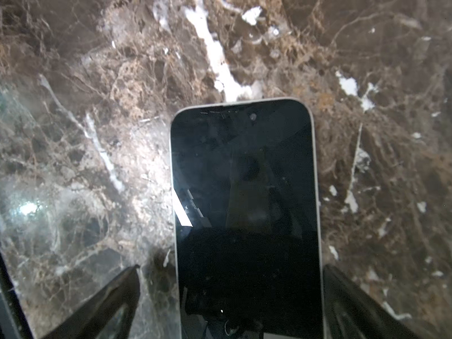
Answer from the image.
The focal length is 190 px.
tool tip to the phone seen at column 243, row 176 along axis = 0.027 metres
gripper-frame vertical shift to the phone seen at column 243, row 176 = up: 0.038 metres
